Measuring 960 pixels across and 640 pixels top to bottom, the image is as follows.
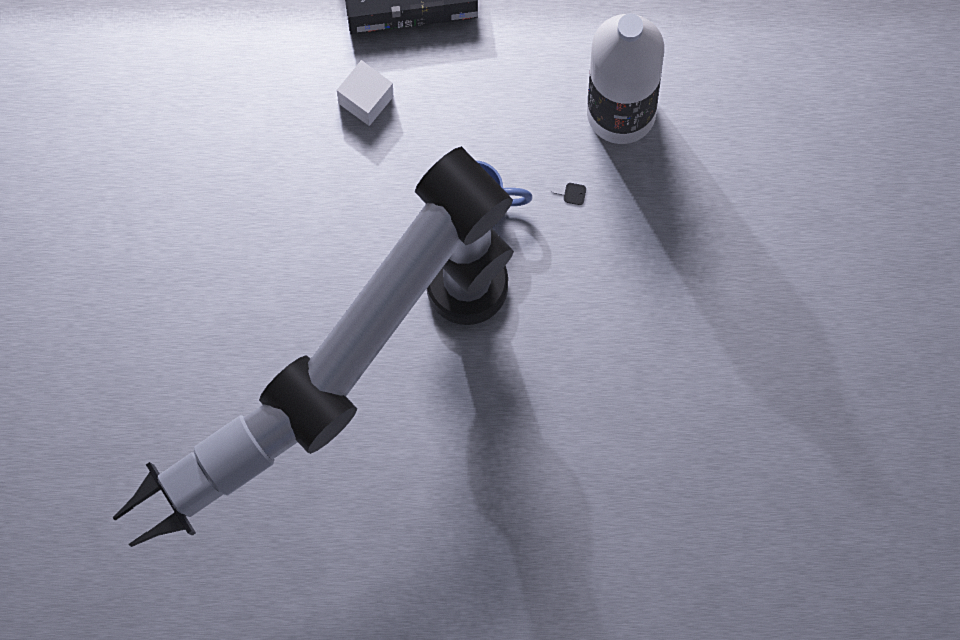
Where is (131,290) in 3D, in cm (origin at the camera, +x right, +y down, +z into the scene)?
(-43.4, -3.7, 485.7)

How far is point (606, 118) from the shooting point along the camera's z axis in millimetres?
4833

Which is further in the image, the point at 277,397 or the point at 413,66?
the point at 413,66

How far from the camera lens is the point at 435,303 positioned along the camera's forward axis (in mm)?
4819

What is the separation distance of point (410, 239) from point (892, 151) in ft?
2.451

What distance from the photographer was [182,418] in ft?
15.787

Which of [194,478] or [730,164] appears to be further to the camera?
[730,164]

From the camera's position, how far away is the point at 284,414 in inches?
176.58

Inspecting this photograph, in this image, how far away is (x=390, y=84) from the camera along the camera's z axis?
4.879 metres

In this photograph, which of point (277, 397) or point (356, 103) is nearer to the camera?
point (277, 397)

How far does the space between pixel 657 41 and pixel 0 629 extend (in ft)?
3.508

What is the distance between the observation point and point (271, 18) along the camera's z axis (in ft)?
16.262

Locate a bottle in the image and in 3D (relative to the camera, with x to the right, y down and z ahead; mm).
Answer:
(624,78), at (174, -290, 4682)

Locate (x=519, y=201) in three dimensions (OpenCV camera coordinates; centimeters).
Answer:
(4.9, -14.8, 486.0)

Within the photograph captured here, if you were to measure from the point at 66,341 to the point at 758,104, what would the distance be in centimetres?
92.0

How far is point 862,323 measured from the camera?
484.5cm

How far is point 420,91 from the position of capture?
492.9 centimetres

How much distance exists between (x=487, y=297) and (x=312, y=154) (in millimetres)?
298
